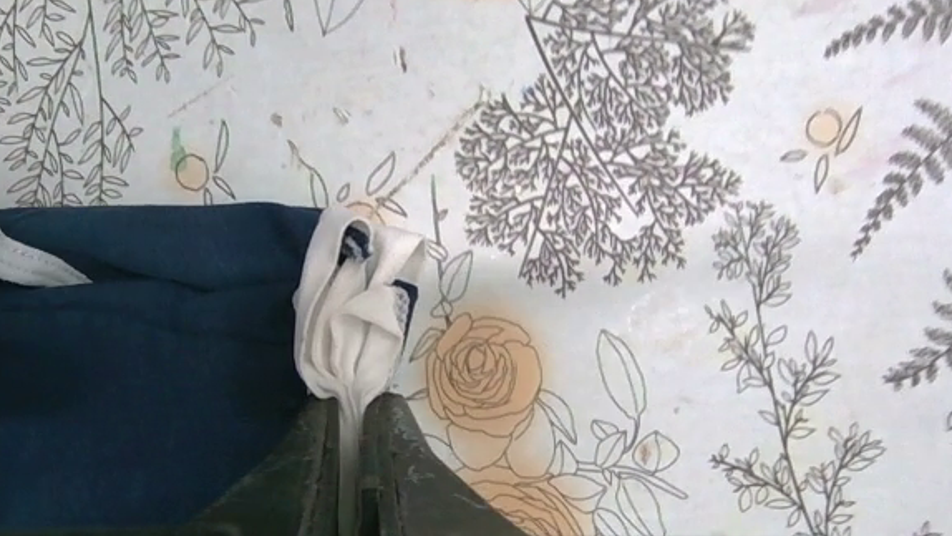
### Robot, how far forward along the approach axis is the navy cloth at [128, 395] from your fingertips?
0.9 centimetres

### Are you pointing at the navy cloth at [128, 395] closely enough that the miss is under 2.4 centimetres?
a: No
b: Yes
a

